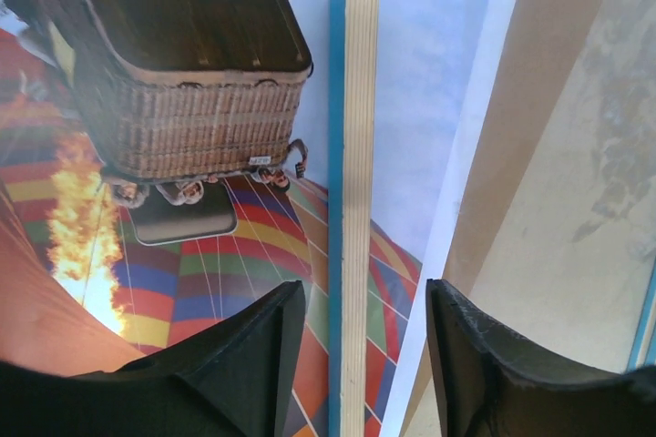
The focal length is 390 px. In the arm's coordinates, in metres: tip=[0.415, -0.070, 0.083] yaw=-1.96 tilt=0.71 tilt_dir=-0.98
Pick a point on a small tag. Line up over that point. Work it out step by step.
Small tag: at (259, 159)
Going straight down, the gripper lands at: (317, 241)
Gap right in the image ≈ -0.027 m
Gap up in the image ≈ 0.044 m
Image right, in the arm's axes = (cos(yaw), sin(yaw)) = (cos(-1.96), sin(-1.96)) = (-0.379, -0.925)
Image up, in the arm's axes = (-sin(yaw), cos(yaw)) = (0.925, -0.379)
Move = gap right × image right + gap up × image up = -0.027 × (-0.379, -0.925) + 0.044 × (0.925, -0.379) = (0.051, 0.008) m
Goal = tip + move = (0.415, -0.070) + (0.051, 0.008) = (0.466, -0.062) m
Length of the move = √(0.051² + 0.008²) = 0.052 m
Lined up to begin with (within 0.02 m)? 0.052 ≥ 0.02, so no
